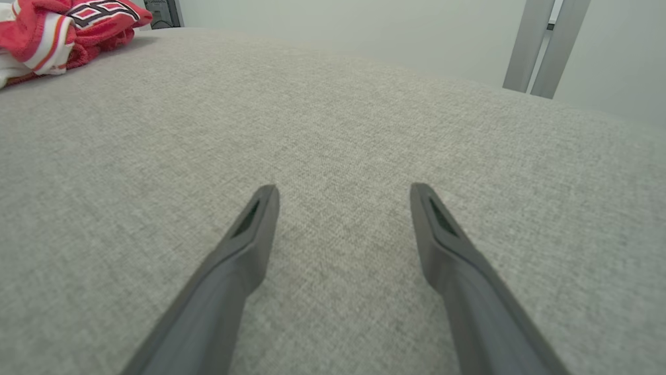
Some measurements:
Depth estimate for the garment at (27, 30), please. ~22.7 centimetres.
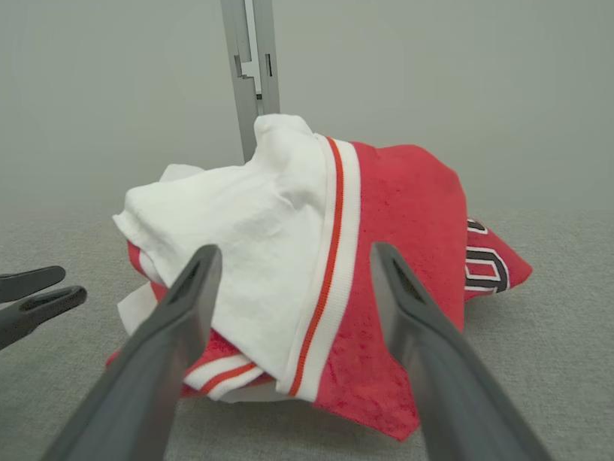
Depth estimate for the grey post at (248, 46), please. ~59.8 centimetres.
